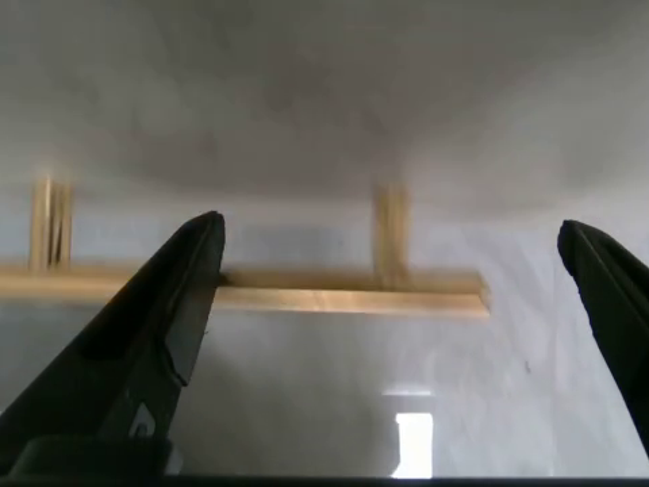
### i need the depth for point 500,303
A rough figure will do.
Approximately 0.53 metres.

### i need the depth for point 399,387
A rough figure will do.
Approximately 0.54 metres.

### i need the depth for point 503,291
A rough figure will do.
Approximately 0.53 metres.

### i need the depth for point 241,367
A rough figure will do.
Approximately 0.55 metres.

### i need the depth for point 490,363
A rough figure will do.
Approximately 0.53 metres.

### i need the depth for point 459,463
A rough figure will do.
Approximately 0.52 metres.

